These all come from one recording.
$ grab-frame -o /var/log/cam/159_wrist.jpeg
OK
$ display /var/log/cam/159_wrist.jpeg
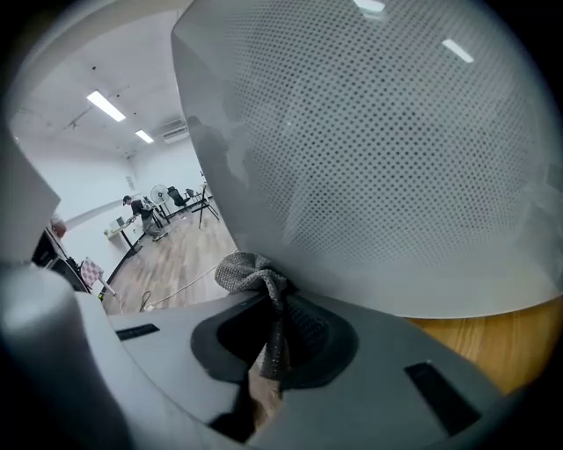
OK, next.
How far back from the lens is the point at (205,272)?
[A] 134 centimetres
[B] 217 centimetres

[A] 134 centimetres

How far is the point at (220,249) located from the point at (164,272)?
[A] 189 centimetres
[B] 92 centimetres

[B] 92 centimetres

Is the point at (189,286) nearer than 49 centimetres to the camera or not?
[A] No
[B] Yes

[A] No

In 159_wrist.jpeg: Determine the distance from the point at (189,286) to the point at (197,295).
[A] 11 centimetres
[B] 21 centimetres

[B] 21 centimetres

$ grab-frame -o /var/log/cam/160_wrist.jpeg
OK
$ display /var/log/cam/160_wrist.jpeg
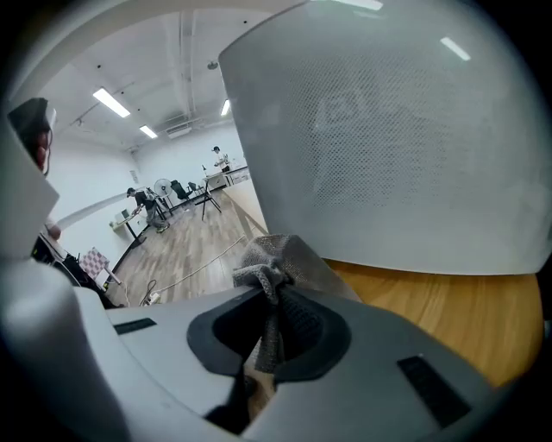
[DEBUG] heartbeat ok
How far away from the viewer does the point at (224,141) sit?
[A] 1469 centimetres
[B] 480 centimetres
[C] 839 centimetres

[B] 480 centimetres

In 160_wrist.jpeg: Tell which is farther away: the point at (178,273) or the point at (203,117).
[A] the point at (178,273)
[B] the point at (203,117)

[B] the point at (203,117)

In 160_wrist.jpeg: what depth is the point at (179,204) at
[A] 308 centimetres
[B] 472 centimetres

[B] 472 centimetres

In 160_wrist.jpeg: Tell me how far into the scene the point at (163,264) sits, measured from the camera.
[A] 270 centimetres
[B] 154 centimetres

[B] 154 centimetres

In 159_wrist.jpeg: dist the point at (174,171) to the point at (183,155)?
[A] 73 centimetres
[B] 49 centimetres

[A] 73 centimetres

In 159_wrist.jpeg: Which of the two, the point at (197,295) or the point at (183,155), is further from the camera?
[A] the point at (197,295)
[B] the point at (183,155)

[B] the point at (183,155)

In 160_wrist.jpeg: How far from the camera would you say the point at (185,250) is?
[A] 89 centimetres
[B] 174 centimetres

[B] 174 centimetres

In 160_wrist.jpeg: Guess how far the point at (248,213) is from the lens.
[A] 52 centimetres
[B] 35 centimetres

[B] 35 centimetres

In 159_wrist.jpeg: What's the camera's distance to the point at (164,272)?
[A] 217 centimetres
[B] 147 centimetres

[B] 147 centimetres

